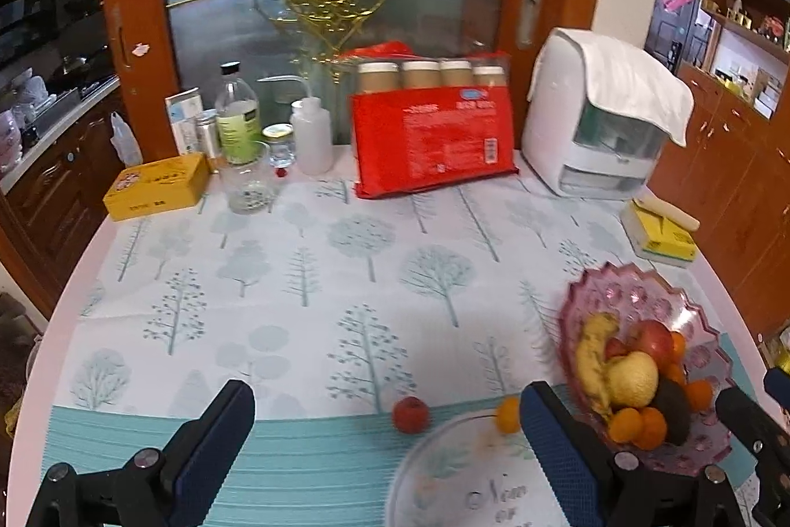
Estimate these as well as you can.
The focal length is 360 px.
Looking at this photo, is the big pink plate at <634, 294> or the small red fruit at <408, 414> farther from where the picture was taken? Answer in JSON. Answer: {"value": "big pink plate"}
I'd like to know the width of the small red fruit at <408, 414>. (in inches) Answer in JSON. Answer: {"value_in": 1.3}
